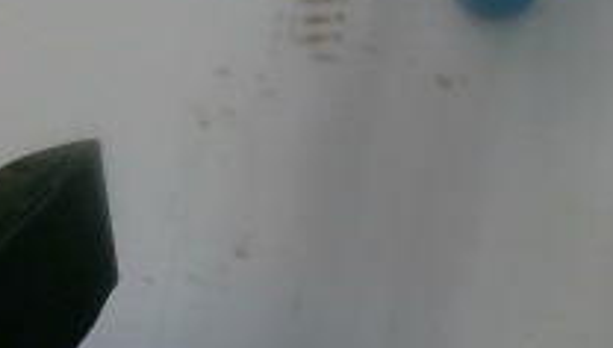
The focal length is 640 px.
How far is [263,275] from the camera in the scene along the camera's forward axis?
1.163 feet

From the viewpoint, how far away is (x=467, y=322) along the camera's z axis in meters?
0.32

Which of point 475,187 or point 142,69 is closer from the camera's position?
point 475,187

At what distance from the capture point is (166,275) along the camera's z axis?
1.213 feet

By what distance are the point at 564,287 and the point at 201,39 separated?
23.9 cm

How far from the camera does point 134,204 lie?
1.241 ft

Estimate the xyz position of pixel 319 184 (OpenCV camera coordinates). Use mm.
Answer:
(8, 5, 349)

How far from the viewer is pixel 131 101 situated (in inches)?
15.07

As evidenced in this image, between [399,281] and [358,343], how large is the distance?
3.9cm

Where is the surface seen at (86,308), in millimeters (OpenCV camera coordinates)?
(-30, 18, 91)

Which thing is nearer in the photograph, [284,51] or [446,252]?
[446,252]

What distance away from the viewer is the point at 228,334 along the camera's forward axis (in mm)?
358

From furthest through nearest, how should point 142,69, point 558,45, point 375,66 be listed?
1. point 142,69
2. point 375,66
3. point 558,45

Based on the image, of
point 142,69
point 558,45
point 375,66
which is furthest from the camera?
point 142,69

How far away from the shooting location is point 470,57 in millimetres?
331

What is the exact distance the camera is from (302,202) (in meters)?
0.35

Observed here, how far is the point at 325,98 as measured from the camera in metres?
0.35

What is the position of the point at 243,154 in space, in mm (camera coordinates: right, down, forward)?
(-35, -11, 362)

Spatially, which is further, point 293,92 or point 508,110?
point 293,92

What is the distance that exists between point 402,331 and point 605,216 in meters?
0.12

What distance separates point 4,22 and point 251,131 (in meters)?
0.18

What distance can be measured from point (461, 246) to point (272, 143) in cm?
11.6

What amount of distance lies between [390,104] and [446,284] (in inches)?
3.88
